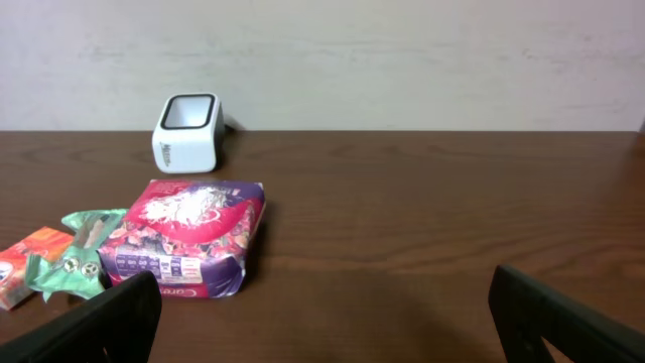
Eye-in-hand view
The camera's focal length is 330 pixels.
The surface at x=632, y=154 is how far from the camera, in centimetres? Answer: 50.1 centimetres
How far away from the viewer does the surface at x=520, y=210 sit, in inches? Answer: 15.3 inches
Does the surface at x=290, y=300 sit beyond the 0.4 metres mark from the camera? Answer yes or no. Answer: no
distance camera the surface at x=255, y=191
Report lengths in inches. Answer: 13.5 inches
